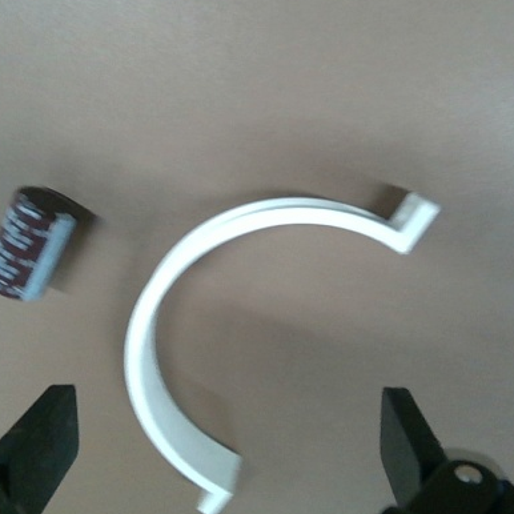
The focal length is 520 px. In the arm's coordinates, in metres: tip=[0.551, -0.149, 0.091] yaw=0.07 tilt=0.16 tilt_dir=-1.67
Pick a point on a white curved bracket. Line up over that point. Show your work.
White curved bracket: at (201, 460)
Spot straight below the gripper: (245, 295)
Error right in the image ≈ -0.025 m
Error up in the image ≈ -0.086 m
Image right, in the arm's axes = (cos(yaw), sin(yaw)) = (cos(0.07), sin(0.07)) = (0.998, 0.070)
Image up, in the arm's axes = (-sin(yaw), cos(yaw)) = (-0.070, 0.998)
Move = error right × image right + error up × image up = -0.025 × (0.998, 0.070) + (-0.086) × (-0.070, 0.998) = (-0.019, -0.088) m
Goal = tip + move = (0.551, -0.149) + (-0.019, -0.088) = (0.532, -0.237) m
Length of the move = √((-0.019)² + (-0.088)²) = 0.090 m
Lined up already (within 0.02 m)? 0.090 ≥ 0.02, so no
